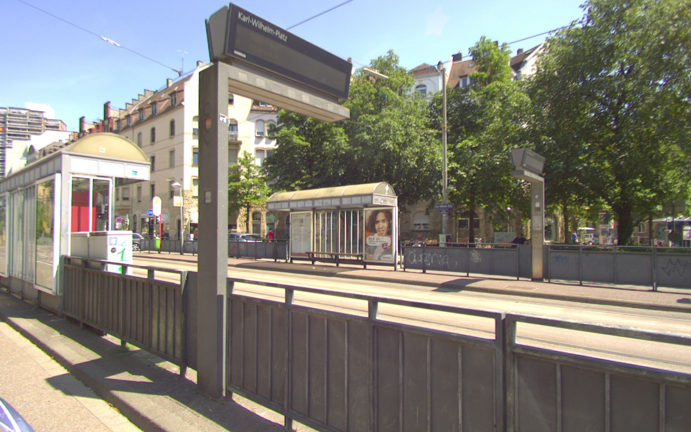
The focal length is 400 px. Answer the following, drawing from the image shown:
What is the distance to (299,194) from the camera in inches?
588

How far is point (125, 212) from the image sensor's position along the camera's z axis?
2048 inches

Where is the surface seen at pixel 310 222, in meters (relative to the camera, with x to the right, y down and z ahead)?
(-1.42, 0.24, 15.91)

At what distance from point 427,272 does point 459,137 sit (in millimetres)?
15533

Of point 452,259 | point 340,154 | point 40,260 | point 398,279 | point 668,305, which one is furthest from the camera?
point 340,154

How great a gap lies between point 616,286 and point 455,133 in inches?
811

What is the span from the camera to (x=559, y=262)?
10.4 metres

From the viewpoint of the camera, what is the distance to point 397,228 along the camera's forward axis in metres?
13.5

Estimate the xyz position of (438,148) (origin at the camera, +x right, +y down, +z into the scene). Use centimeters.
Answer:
(573, -406, 2511)

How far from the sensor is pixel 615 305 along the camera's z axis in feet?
26.3

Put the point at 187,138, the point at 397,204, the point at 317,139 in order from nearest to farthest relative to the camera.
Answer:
the point at 397,204 → the point at 317,139 → the point at 187,138

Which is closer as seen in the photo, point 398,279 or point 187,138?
point 398,279

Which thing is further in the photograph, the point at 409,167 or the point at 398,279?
the point at 409,167

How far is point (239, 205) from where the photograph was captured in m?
39.5

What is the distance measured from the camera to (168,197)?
45192 mm

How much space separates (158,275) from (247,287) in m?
4.80

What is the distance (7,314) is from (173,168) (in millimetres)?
41102

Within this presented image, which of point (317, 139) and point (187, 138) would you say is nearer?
point (317, 139)

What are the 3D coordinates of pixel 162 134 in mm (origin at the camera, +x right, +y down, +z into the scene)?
(-21814, -9408, 46560)

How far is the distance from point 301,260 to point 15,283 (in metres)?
9.79

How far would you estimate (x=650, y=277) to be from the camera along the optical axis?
927 cm

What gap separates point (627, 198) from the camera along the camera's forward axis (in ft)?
66.7

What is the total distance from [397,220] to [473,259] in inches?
112
